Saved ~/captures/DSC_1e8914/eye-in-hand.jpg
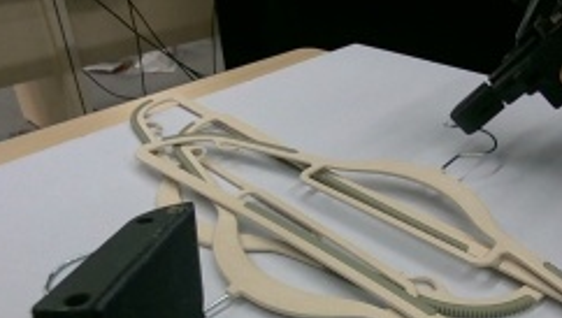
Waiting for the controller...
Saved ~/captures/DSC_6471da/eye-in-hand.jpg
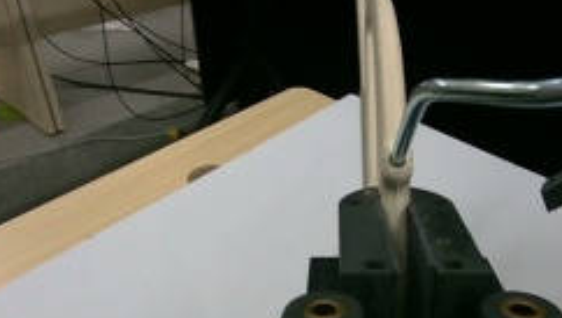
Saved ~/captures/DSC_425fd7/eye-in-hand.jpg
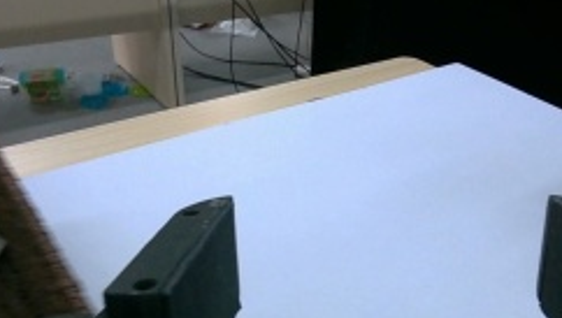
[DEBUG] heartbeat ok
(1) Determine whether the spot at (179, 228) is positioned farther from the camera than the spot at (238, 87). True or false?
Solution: False
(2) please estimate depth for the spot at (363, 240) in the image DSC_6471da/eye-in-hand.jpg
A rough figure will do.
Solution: 86 mm
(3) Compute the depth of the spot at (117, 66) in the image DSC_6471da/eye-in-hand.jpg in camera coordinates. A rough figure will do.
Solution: 2249 mm
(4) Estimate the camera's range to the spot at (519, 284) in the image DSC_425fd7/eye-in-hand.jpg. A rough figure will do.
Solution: 360 mm
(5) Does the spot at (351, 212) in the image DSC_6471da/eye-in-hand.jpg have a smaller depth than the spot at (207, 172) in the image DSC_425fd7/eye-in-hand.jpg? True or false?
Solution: True
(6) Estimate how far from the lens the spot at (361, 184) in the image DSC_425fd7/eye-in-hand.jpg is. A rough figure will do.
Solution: 469 mm
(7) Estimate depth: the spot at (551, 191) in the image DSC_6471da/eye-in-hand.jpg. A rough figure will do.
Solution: 323 mm
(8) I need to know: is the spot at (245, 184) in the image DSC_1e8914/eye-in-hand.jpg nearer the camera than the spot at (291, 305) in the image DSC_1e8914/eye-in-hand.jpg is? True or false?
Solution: False
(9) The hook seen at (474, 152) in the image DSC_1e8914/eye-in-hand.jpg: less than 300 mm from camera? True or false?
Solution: False
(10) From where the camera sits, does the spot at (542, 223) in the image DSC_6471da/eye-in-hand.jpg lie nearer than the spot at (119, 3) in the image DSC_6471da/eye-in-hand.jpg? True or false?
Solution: True
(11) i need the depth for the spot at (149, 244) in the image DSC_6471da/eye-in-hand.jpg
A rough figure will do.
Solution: 466 mm
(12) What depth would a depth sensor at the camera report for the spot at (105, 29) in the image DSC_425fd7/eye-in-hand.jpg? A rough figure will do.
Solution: 1735 mm
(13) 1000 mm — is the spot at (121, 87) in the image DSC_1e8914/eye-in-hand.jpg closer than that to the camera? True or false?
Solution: False
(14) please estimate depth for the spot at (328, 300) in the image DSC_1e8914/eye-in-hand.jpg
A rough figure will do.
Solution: 273 mm
